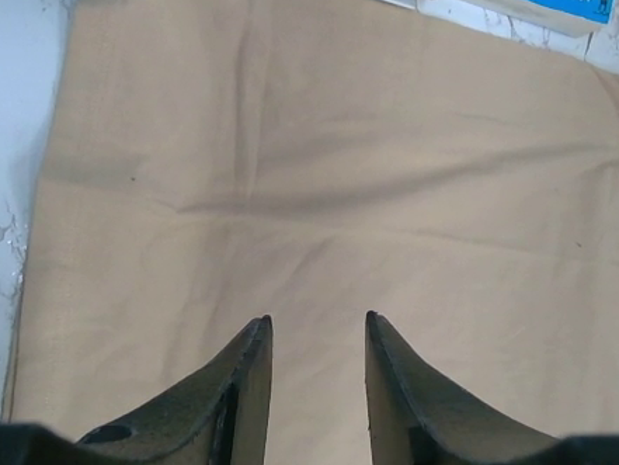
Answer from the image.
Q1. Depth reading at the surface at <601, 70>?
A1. 0.413 m

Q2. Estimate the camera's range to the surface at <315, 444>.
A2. 0.353 m

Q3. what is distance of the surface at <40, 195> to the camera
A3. 0.306 m

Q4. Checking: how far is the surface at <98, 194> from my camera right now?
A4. 0.314 m

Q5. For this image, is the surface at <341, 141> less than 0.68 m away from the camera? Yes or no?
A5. yes

